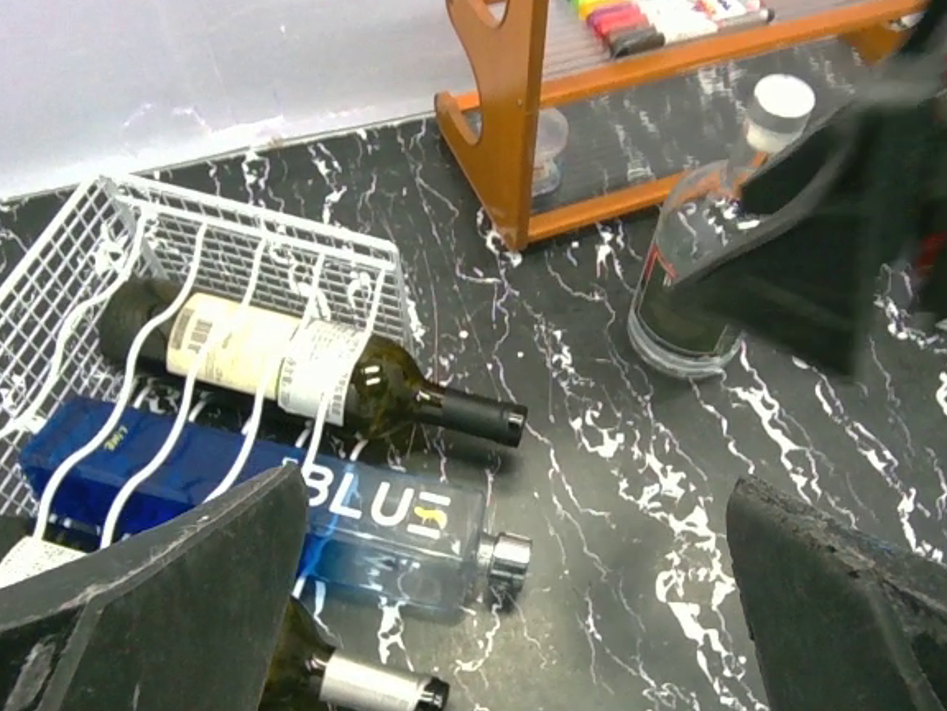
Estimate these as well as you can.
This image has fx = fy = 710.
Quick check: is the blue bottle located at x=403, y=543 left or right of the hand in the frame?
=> left
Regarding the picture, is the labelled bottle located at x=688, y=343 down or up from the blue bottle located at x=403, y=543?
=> up
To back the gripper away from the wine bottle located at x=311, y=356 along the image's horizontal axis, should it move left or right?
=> right
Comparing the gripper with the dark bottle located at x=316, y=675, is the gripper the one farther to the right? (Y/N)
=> Y
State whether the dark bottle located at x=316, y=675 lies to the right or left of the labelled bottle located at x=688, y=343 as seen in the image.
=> left
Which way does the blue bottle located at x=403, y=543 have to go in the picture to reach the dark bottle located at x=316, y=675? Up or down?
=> down
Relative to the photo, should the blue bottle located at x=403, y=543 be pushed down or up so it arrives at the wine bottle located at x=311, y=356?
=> up
